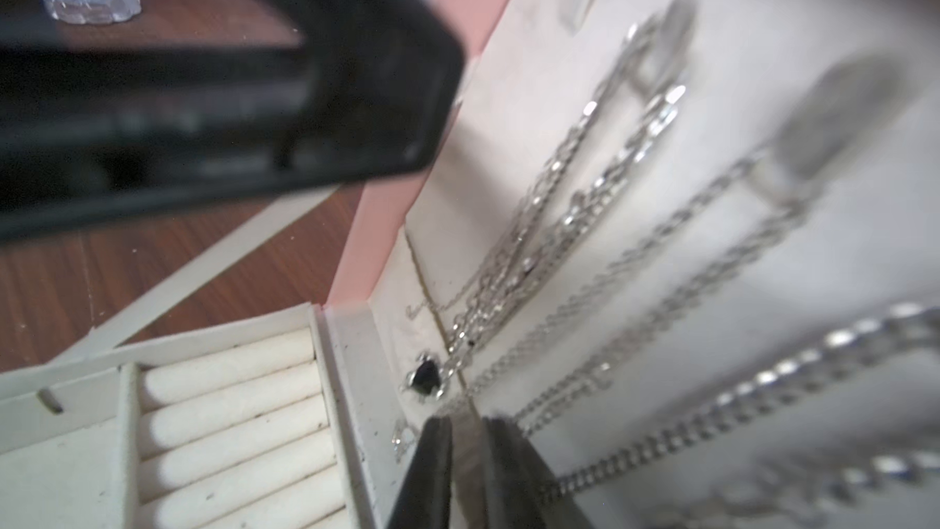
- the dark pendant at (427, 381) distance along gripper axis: 2 centimeters
